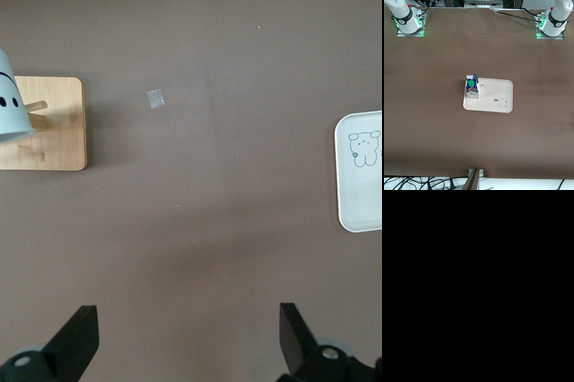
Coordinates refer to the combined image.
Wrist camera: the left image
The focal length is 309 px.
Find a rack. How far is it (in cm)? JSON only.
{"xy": [53, 135], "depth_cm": 54.3}
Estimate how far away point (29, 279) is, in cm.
59.1
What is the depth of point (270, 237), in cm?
58.8
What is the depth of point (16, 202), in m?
0.568
